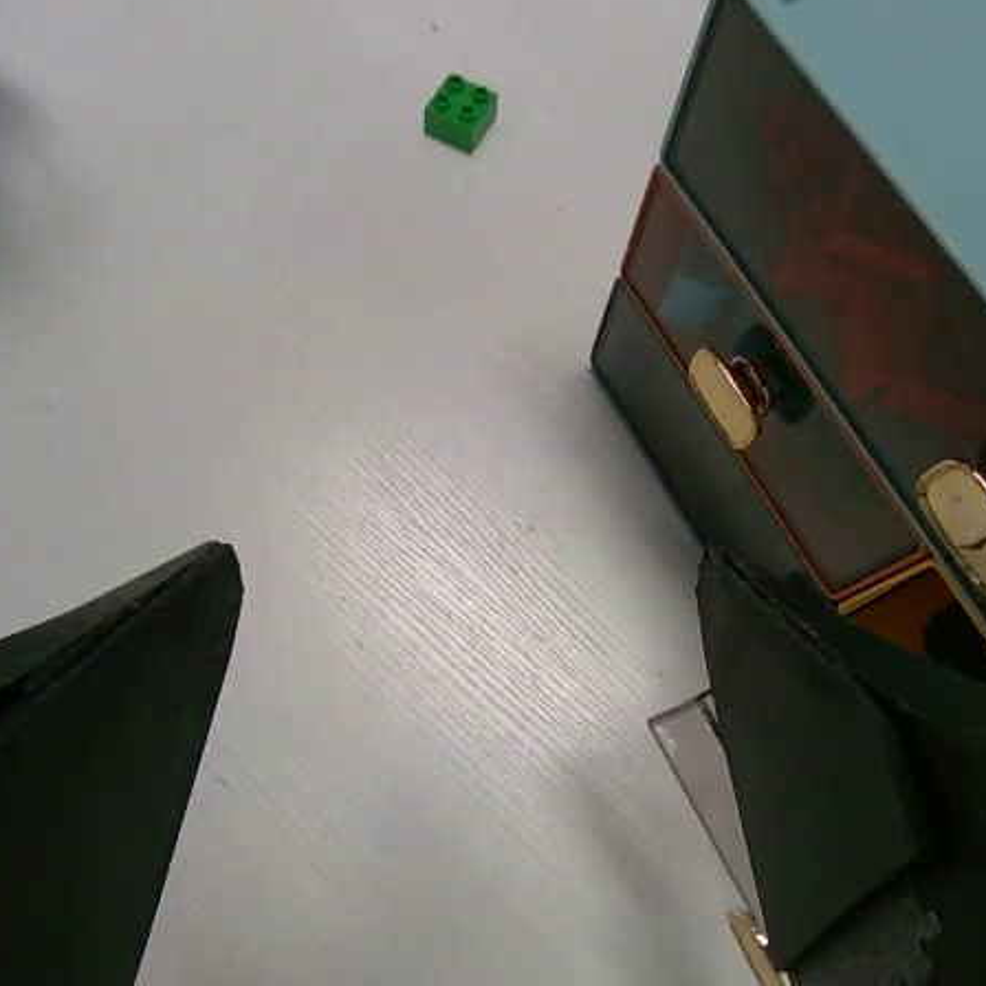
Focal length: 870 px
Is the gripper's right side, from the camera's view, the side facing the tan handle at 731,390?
yes
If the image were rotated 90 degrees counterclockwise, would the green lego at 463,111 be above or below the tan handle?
below
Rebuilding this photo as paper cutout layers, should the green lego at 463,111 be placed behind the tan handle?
yes
